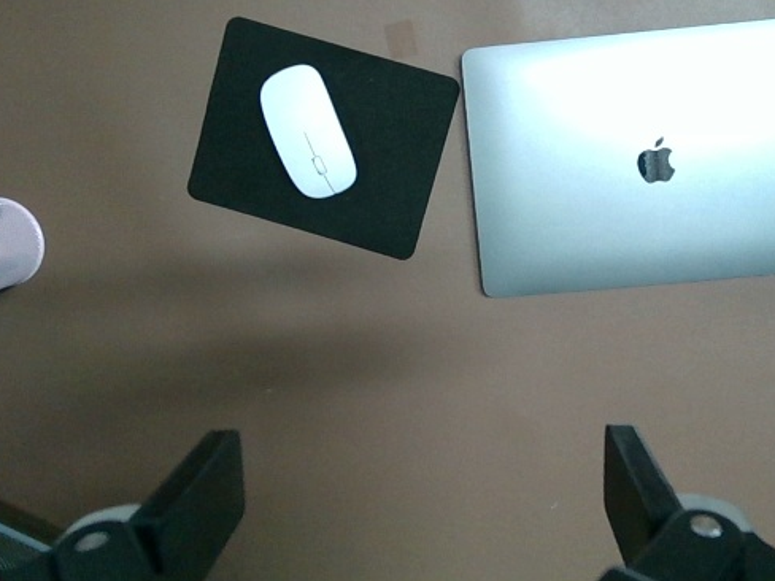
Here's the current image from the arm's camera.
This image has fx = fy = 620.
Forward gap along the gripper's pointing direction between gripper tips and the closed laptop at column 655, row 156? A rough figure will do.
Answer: Approximately 0.36 m.
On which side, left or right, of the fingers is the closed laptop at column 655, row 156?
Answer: The closed laptop at column 655, row 156? right.
